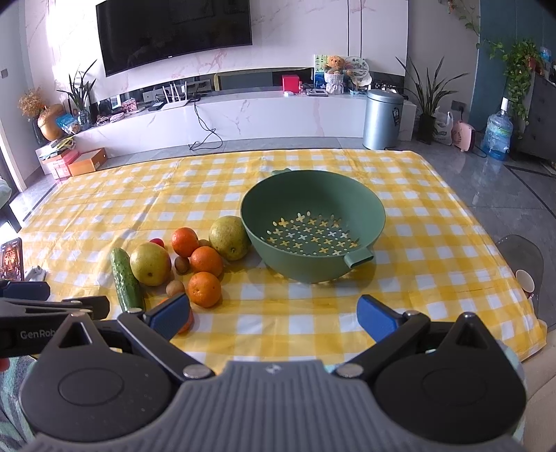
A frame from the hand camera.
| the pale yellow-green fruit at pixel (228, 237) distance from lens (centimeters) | 34.8 |
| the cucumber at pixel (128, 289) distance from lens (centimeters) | 30.8 |
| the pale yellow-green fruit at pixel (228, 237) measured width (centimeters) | 5.2 |
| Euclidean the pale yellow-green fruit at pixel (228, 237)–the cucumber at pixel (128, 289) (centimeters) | 15.8 |
